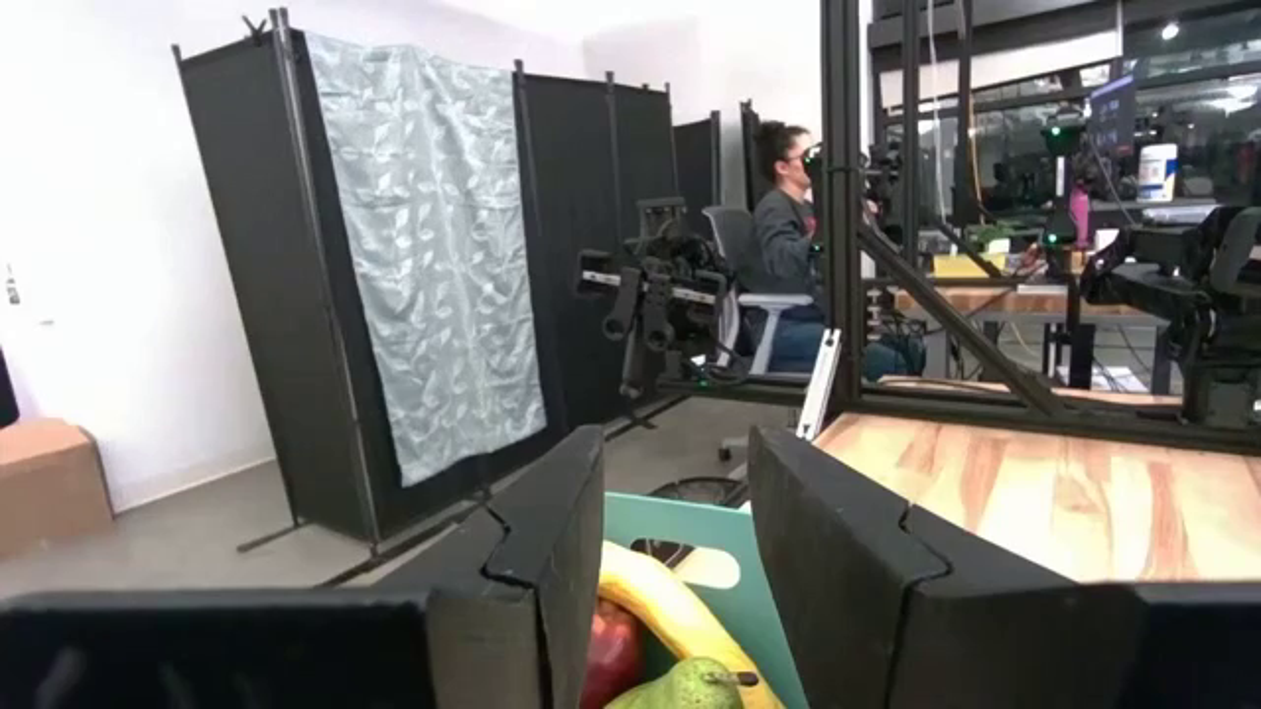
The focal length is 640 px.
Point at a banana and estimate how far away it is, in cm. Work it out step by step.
Pixel: (641, 583)
Opposite edges: (672, 650), (706, 607)
Size in the image = √((706 - 672)² + (650 - 607)²) = 55 px
Actual size ≈ 2.4 cm
Distance from the camera = focal length · actual size / size in the image = 640 · 2.4 / 55 = 27.9 cm
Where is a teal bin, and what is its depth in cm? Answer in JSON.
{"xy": [641, 518], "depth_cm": 34.0}
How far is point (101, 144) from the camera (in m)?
2.291
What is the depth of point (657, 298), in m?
0.781
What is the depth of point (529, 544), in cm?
6.6
